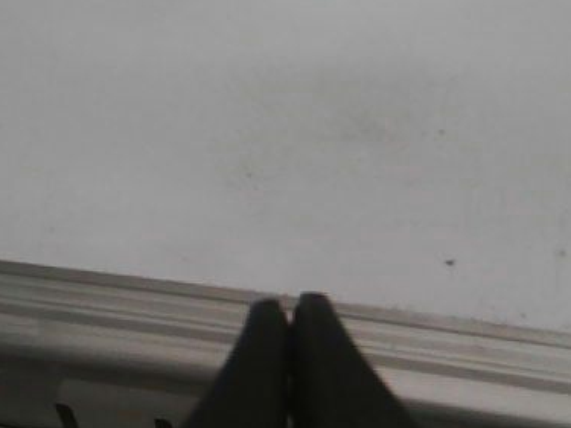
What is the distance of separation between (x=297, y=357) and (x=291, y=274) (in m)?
0.075

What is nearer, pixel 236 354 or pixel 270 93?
pixel 236 354

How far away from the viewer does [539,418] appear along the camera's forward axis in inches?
5.94

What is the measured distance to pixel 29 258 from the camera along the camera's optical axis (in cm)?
18.0

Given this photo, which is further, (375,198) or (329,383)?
(375,198)

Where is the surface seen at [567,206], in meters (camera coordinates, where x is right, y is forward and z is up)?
(0.063, 0.166, 0.002)

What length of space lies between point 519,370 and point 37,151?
12.5 cm

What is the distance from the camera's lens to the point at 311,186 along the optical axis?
17.6cm

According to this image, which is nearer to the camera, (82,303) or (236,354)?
(236,354)

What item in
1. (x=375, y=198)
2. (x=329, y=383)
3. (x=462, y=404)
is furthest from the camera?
(x=375, y=198)

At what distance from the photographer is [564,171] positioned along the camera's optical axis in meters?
0.167

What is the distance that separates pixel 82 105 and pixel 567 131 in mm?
117

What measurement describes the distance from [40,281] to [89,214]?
0.062 ft

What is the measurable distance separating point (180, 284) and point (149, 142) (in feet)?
0.120

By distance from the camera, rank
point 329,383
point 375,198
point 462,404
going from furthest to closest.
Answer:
point 375,198 → point 462,404 → point 329,383

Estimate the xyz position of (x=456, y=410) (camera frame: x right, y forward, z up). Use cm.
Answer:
(3.4, 15.4, -3.9)

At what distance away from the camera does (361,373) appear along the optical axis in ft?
0.298

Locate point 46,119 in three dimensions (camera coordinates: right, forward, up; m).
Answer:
(-0.061, 0.189, 0.024)

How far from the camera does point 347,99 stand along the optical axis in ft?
0.580

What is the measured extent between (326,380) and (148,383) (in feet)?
0.318

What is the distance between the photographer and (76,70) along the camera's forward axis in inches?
7.43

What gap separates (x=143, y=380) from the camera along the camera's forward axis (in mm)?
177

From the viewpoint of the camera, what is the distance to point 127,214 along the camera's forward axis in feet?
0.596
